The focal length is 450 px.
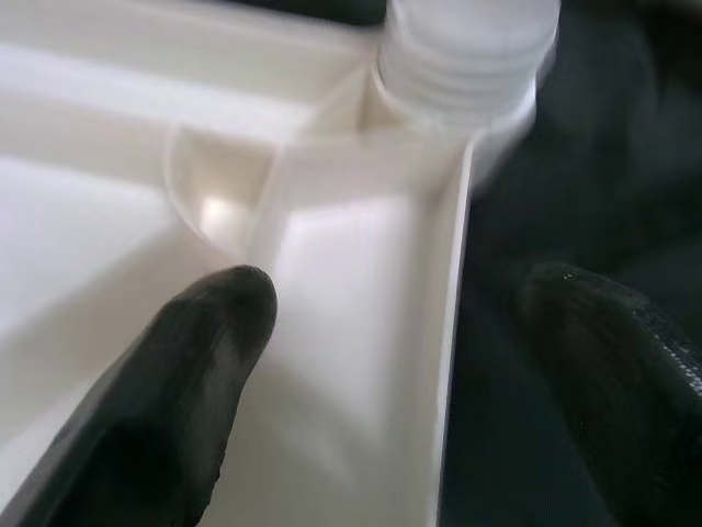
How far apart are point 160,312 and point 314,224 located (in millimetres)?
99

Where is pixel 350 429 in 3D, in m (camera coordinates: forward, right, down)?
(0.135, 0.000, 0.049)

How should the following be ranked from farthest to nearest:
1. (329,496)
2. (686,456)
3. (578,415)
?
1. (329,496)
2. (578,415)
3. (686,456)

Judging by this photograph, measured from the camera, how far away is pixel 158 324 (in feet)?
0.222

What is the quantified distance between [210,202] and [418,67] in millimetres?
87

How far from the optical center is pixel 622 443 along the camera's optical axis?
0.067 metres

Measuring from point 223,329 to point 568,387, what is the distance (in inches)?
2.41

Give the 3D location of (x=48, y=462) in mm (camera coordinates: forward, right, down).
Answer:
(55, -37, 24)

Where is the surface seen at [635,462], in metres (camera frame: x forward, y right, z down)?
(0.065, 0.042, 0.029)

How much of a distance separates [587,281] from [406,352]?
7.2 centimetres

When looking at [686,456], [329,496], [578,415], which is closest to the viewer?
[686,456]

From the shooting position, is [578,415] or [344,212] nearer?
[578,415]

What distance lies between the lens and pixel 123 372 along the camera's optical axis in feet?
0.197

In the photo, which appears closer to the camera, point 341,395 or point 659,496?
point 659,496

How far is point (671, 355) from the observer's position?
0.062 m

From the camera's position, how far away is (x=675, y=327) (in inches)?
2.63

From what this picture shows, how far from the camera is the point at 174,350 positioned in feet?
0.207

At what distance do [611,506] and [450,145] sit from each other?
120 millimetres

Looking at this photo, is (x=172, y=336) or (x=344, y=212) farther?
(x=344, y=212)

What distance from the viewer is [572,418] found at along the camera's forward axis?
80mm

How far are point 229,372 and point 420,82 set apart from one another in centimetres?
12.2

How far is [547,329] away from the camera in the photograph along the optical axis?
0.086 metres

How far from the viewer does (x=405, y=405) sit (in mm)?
135
